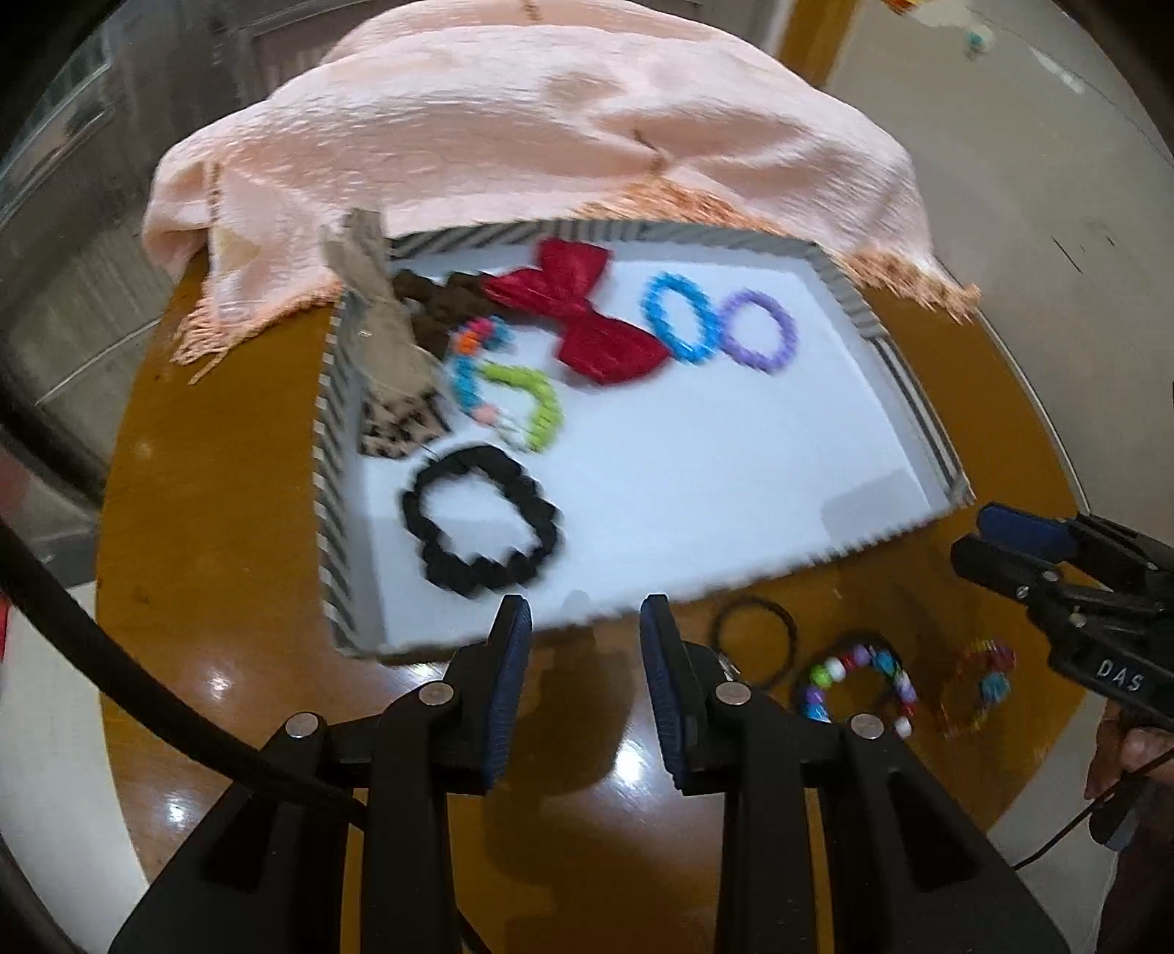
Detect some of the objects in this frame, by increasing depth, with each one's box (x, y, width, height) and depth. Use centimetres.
1. black scrunchie: [401, 444, 160, 153], 16.8 cm
2. colorful beaded bracelet: [802, 644, 116, 95], 17.6 cm
3. green beaded bracelet: [477, 361, 86, 92], 20.5 cm
4. white tray: [315, 221, 658, 436], 21.2 cm
5. brown scrunchie: [392, 269, 109, 91], 21.4 cm
6. colorful beaded bracelet: [451, 317, 112, 135], 21.6 cm
7. red bow: [482, 238, 188, 147], 21.9 cm
8. blue beaded bracelet: [641, 272, 81, 92], 25.3 cm
9. purple beaded bracelet: [717, 288, 81, 85], 26.2 cm

